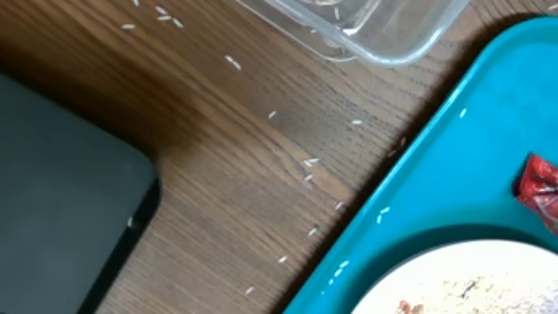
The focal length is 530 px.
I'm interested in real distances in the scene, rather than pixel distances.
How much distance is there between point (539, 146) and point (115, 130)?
0.841ft

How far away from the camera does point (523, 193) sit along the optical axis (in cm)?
31.9

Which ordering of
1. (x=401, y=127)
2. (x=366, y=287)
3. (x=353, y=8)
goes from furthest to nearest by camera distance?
(x=366, y=287), (x=401, y=127), (x=353, y=8)

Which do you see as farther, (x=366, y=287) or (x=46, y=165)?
(x=366, y=287)

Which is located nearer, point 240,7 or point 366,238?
point 240,7

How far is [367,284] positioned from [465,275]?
61 mm

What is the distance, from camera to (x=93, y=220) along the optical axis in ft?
1.056

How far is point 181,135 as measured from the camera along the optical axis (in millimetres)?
315

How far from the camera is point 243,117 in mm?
314

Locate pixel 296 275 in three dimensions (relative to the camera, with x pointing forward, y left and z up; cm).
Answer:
(34.0, -1.2, -7.7)

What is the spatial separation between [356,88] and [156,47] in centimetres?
11.9

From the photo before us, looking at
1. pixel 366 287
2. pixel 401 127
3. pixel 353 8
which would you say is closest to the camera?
pixel 353 8

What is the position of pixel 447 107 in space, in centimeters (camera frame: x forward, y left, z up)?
(30.1, -9.6, 2.8)

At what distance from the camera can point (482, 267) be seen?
1.074ft

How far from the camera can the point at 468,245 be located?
31.9cm

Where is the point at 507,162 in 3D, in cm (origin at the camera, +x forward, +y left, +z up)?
(32.2, -14.0, -0.4)

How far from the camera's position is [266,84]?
31.0 centimetres

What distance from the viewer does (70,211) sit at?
320mm

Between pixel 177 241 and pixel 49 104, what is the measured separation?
0.112m

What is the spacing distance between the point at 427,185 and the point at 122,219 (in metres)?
0.189

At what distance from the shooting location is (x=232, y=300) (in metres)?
0.342

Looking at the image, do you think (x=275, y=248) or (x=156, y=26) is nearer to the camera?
(x=156, y=26)

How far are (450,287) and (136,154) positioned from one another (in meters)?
0.211
